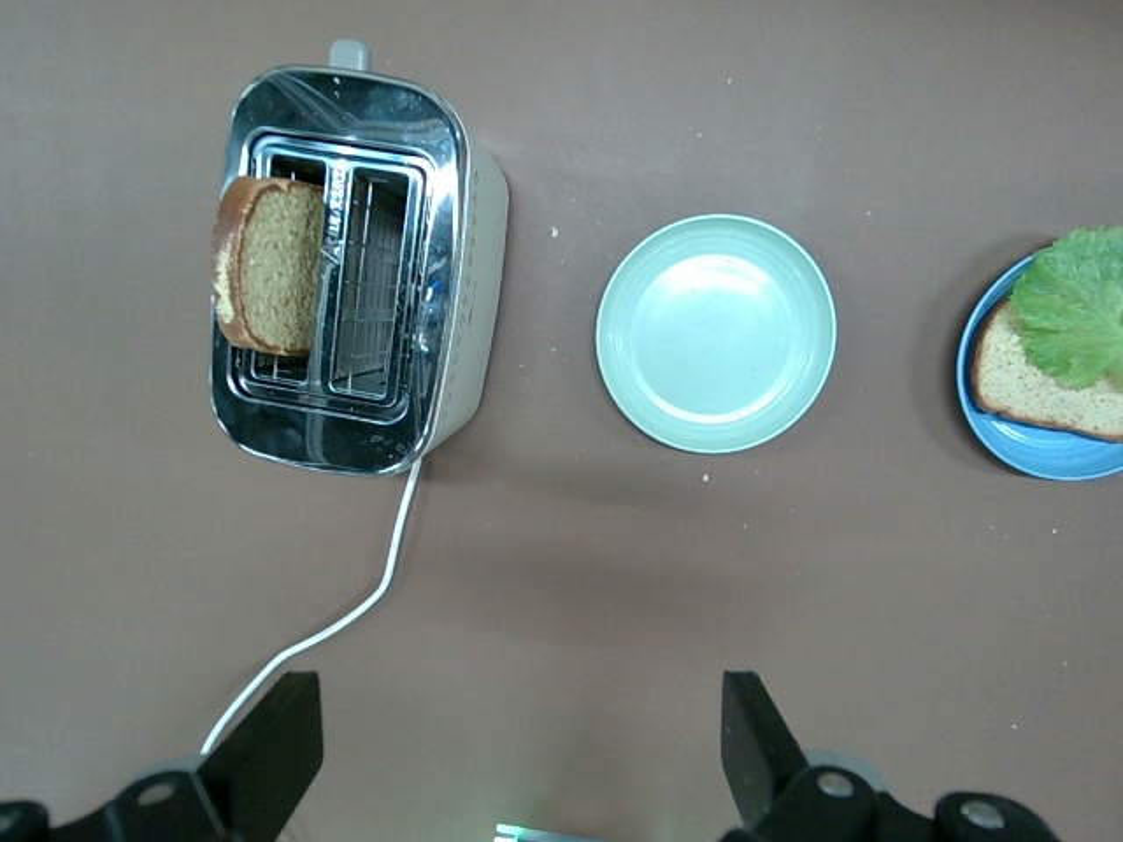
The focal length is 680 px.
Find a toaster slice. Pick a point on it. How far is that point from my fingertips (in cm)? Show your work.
Where the fingertips would meet: at (524, 685), depth ≈ 16.4 cm
Toaster slice: at (269, 265), depth ≈ 40.0 cm
Forward = object depth - fingertip depth = 40.0 - 16.4 = 23.6 cm
Right of the fingertips ≈ -16.6 cm
Down from the fingertips ≈ -15.8 cm
Total distance = √(forward² + right² + down²) = √(23.6² + (-16.6)² + (-15.8)²) = 32.9 cm
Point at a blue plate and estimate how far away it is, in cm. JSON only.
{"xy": [1053, 458], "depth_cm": 57.3}
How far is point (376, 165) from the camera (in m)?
0.407
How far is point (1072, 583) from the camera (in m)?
0.604
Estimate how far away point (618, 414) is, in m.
0.606
